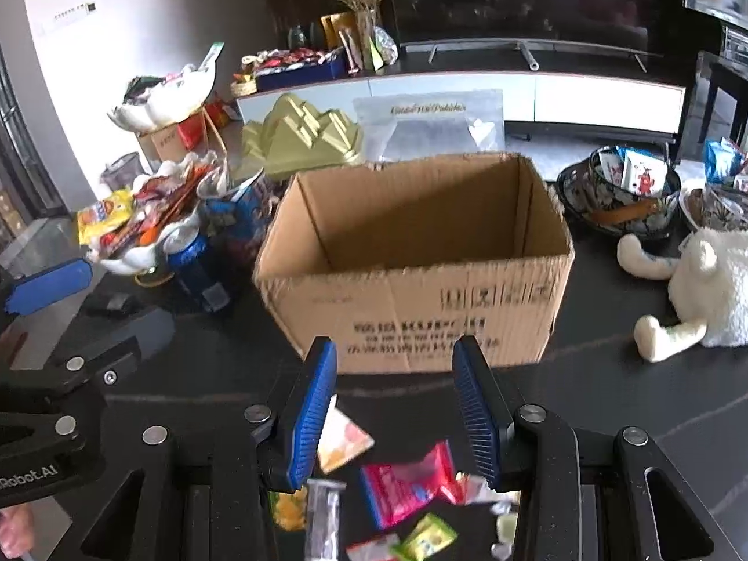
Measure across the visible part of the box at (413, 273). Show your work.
True span ≈ 20.2 cm
Edge pixels: (404, 162), (422, 371)
Span in the image = √((422 − 404)² + (371 − 162)²) = 210 px
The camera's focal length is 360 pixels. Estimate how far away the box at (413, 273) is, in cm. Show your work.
Distance = focal length × true span / span in the image = 360 × 20.2 / 210 = 34.6 cm
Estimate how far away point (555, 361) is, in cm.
31.9
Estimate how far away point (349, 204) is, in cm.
37.5
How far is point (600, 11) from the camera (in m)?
1.097
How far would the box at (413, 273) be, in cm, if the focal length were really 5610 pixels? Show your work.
Distance = focal length × true span / span in the image = 5610 × 20.2 / 210 = 539.6 cm
